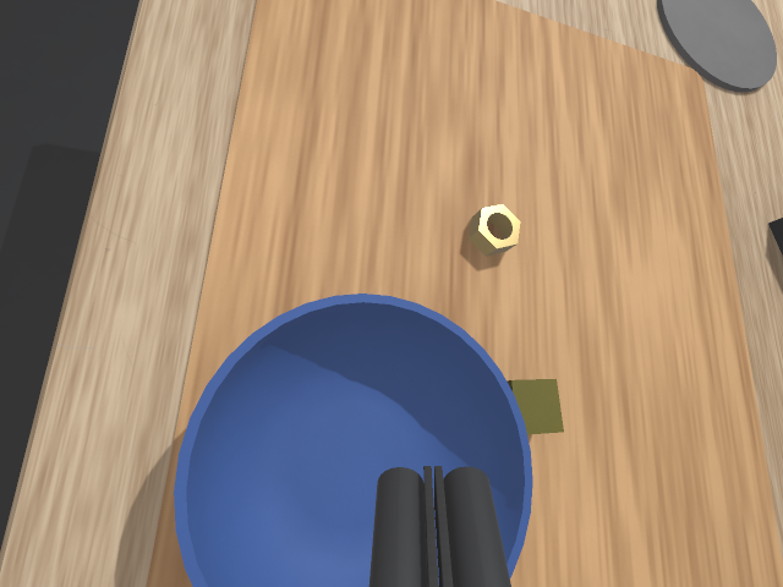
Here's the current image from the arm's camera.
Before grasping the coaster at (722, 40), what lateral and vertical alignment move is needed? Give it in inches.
Right by 7.8 inches; up by 4.6 inches.

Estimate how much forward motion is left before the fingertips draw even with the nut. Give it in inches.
4.9 inches.

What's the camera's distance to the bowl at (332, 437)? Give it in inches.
6.5 inches.

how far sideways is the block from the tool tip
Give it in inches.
Right by 1.7 inches.

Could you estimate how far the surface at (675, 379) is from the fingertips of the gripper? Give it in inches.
6.7 inches.

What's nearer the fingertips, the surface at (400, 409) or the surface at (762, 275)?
The surface at (400, 409).

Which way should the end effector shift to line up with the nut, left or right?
Right.

